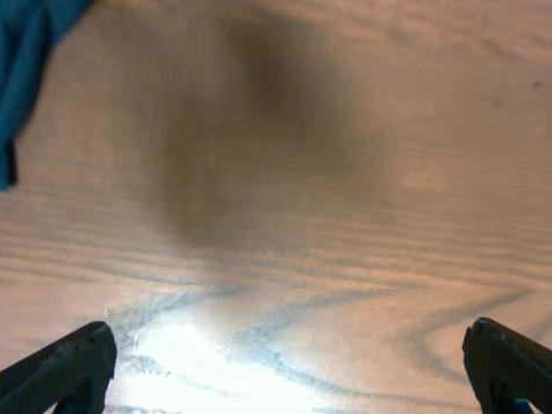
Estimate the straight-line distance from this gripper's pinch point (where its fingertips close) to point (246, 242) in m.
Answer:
0.154

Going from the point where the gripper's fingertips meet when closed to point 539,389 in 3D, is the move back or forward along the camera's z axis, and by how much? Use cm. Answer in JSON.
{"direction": "back", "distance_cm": 2.8}

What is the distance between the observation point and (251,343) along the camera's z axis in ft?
0.801

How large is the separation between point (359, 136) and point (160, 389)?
212 mm

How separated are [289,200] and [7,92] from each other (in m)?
0.175

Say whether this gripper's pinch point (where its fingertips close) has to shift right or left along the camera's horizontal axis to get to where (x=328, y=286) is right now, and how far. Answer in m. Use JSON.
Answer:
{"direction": "right", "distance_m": 0.033}

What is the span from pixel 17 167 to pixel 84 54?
81 mm

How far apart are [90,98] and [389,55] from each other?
0.678 ft

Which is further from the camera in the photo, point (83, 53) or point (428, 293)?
point (428, 293)

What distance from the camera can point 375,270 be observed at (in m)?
0.258

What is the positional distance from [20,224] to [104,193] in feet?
0.168

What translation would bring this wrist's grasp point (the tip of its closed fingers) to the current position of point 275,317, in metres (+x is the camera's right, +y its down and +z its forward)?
(-0.003, 0.039, 0.152)

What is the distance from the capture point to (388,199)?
26.3 cm

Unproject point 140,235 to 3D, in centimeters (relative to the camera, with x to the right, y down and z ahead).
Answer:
(-8.5, 1.8, 23.9)

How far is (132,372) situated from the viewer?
0.765 feet

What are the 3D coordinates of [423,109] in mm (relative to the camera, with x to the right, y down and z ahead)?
(109, -72, 271)

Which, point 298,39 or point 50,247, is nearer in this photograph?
point 50,247

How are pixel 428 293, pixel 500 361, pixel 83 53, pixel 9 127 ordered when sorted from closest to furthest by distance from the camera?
pixel 500 361, pixel 9 127, pixel 83 53, pixel 428 293

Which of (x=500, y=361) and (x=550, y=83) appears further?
(x=550, y=83)

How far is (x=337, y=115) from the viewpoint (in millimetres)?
261

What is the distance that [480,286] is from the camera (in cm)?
26.9

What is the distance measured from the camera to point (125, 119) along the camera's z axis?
24.2 cm

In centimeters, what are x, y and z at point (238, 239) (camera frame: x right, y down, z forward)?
(-2.4, 2.1, 24.7)

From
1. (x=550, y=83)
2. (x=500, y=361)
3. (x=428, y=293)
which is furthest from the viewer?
(x=550, y=83)

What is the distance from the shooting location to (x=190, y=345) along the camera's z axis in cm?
23.9

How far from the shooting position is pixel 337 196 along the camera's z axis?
25.8cm

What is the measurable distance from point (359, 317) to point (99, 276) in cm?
17.1
